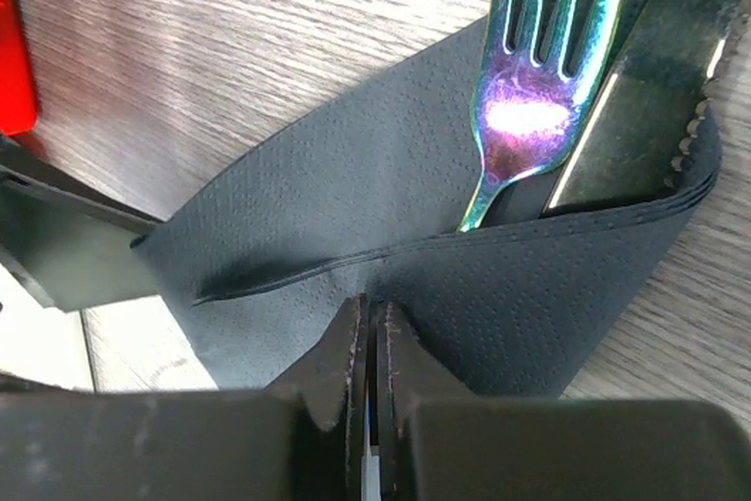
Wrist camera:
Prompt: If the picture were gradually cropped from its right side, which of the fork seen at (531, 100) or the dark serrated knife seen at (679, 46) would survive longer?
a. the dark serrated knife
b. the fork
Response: b

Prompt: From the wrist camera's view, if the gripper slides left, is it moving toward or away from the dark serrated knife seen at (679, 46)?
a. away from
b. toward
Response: a

